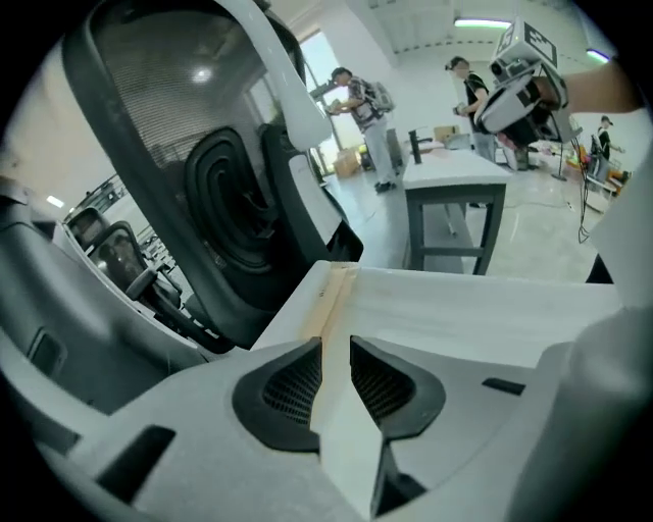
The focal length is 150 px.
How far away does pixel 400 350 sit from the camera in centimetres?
7.7

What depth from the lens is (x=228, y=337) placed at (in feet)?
0.646

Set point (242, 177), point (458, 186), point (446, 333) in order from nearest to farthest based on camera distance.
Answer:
point (446, 333)
point (242, 177)
point (458, 186)

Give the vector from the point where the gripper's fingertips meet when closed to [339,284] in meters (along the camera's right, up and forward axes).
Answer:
(0.004, 0.021, 0.093)

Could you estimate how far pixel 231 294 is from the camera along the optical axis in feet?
0.627

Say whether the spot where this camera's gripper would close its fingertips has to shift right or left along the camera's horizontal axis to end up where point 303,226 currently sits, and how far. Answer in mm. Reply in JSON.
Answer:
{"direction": "left", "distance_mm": 52}

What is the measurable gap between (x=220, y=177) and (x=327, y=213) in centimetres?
19.6

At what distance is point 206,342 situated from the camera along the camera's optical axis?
300mm

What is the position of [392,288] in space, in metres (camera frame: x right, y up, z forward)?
(0.074, -0.032, 0.175)

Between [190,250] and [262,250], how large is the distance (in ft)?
0.405

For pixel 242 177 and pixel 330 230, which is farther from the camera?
pixel 330 230

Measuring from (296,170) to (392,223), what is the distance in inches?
50.44

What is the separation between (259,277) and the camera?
26.2 centimetres

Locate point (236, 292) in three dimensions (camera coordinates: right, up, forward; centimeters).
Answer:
(-13.4, -4.5, 19.8)

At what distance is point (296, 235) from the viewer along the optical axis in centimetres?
24.4

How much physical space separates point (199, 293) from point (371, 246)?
1155mm

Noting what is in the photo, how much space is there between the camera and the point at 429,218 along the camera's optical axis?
0.819 metres

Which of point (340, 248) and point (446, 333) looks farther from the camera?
point (340, 248)

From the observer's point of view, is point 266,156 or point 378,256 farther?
point 378,256

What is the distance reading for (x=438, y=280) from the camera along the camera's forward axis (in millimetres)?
156

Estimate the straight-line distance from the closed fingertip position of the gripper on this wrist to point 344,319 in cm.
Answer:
6.6

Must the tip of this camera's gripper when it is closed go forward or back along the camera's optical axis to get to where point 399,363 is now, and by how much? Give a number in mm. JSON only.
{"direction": "back", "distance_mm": 45}

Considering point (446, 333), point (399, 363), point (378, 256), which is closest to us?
point (399, 363)

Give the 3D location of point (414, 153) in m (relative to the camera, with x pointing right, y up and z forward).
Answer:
(0.445, 0.569, 0.655)

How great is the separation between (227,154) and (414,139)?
0.862 meters

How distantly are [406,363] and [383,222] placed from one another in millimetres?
1472

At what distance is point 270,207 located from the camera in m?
0.241
